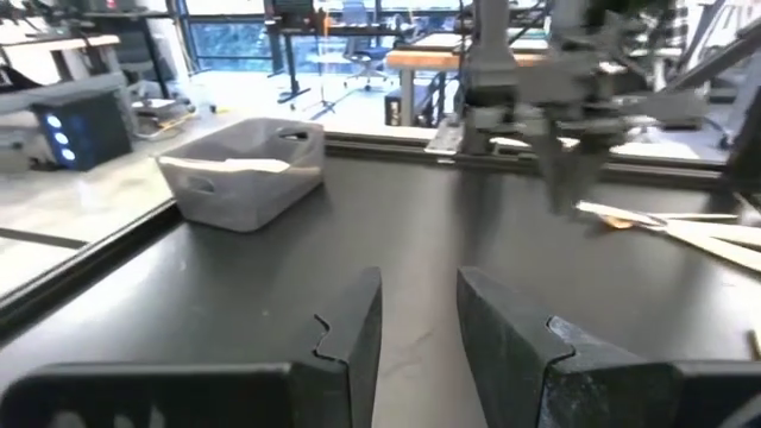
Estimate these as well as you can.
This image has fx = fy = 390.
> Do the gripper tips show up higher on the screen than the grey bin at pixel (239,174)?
No.
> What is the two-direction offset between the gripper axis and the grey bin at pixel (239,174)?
Left 0.174 m; down 0.046 m.
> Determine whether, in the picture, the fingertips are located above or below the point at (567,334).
Above.
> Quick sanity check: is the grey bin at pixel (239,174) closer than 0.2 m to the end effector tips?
No.
